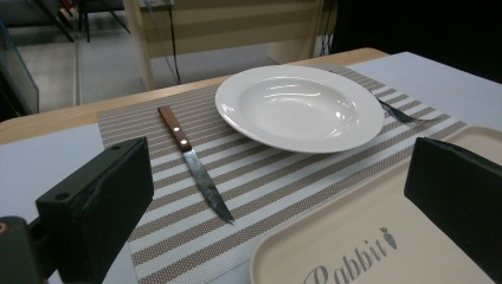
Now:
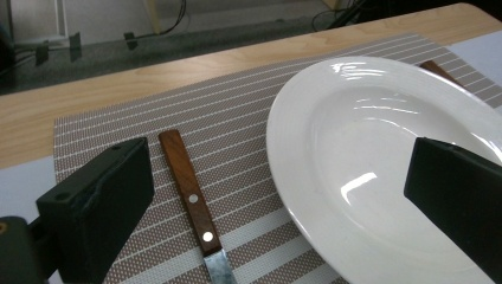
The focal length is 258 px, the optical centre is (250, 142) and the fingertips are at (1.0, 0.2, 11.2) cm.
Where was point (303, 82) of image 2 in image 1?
[236, 78]
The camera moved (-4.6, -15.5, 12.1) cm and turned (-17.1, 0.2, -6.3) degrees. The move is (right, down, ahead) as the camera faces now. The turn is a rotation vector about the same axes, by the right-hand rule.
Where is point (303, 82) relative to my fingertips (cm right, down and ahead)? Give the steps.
Match in image 1: (236, 78)
Lens distortion: small
With the camera's turn undone = (236, 78) rotated by (17.1, -0.2, 6.3) degrees = (246, -15)
Parallax in y = -15 − 82 = -97 px
Pixels from centre = -15 − 142 = -157 px
Depth = (focal length × move down − pixels from centre × move ahead) ÷ parallax = (258 × (-15.5) − (-157) × 12.1) ÷ (-97) = (-3999 − (-1899.7)) ÷ (-97) = -2099.3 ÷ (-97) = 21.6 cm
Right of the camera = (x − centre x) × depth ÷ focal length = (303 − 250) × 21.6 ÷ 258 = 4.4 cm
Down from the camera = (y − centre y) × depth ÷ focal length = (82 − 142) × 21.6 ÷ 258 = -5.0 cm
From the fingertips = (right, down, depth) − fingertips = (4.4, -5.0, 21.6) − (1.0, 0.2, 11.2) = (3.4, -5.2, 10.4) cm
Would the fingertips close on that exact spot? no
